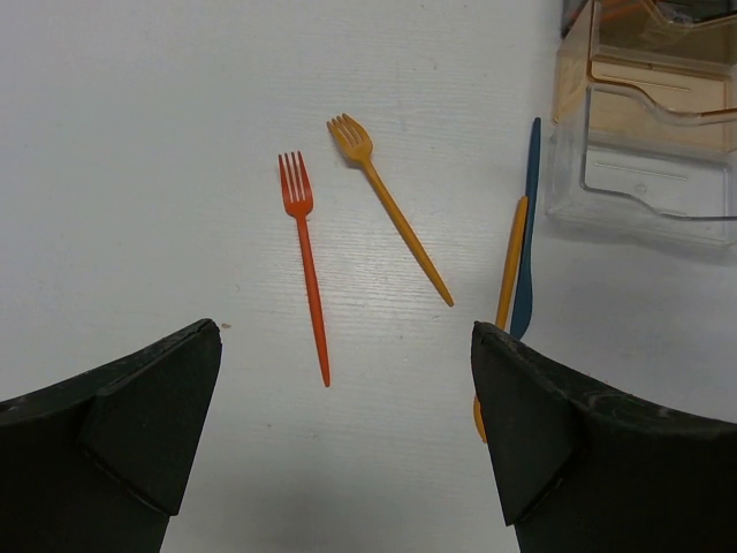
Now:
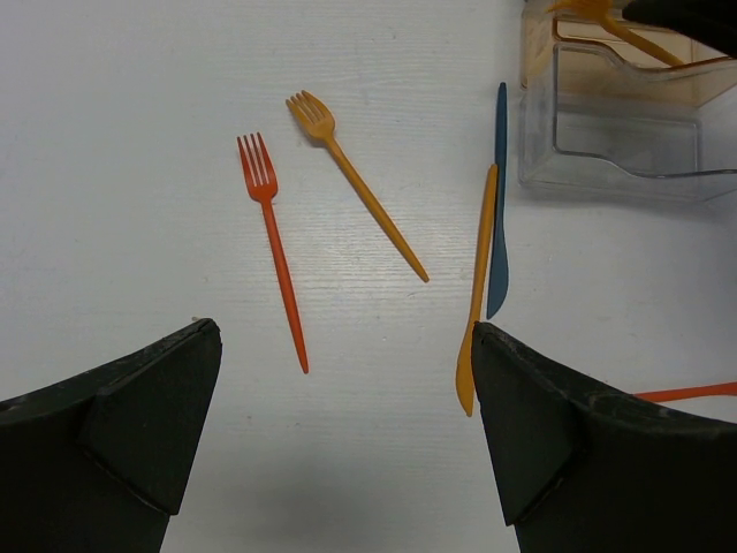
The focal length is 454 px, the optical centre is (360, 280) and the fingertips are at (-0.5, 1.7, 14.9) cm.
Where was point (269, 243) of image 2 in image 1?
[301, 257]
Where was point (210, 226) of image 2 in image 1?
[245, 237]
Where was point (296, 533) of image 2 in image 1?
[303, 545]
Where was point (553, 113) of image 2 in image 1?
[583, 150]
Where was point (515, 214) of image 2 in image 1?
[542, 246]
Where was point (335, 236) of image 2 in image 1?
[365, 255]
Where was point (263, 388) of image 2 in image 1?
[284, 398]
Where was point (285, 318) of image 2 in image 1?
[310, 331]
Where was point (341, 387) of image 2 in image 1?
[360, 403]
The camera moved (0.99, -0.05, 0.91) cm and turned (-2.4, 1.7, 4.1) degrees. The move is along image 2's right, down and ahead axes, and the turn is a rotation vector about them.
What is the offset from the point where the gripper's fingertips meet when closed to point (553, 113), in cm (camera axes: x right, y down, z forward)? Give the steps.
In image 1: (583, 150)
Lens distortion: small
Corrected for the turn = (583, 150) rotated by (2.4, -1.7, -4.1) degrees = (559, 116)
Parallax in x = 559 - 553 = 6 px, too small to triangulate
Depth ≈ 29.1 cm
Right of the camera ≈ 12.5 cm
Down from the camera ≈ -10.8 cm
Offset = (right, down, depth) - fingertips = (12.5, -10.8, 29.1) - (-0.5, 1.7, 14.9) = (13.0, -12.5, 14.2) cm
Would closing now pinch that exact spot? no
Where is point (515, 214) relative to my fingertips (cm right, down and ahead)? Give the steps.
In image 1: (542, 246)
Lens distortion: small
Corrected for the turn = (542, 246) rotated by (2.4, -1.7, -4.1) degrees = (524, 215)
Parallax in x = 524 - 515 = 9 px, too small to triangulate
Depth ≈ 34.7 cm
Right of the camera = (x - centre x) * depth / focal length = (515 - 360) * 34.7 / 454 = 11.8 cm
Down from the camera = (y - centre y) * depth / focal length = (214 - 280) * 34.7 / 454 = -5.0 cm
Offset = (right, down, depth) - fingertips = (11.8, -5.0, 34.7) - (-0.5, 1.7, 14.9) = (12.3, -6.7, 19.8) cm
Would closing now pinch that exact spot? no
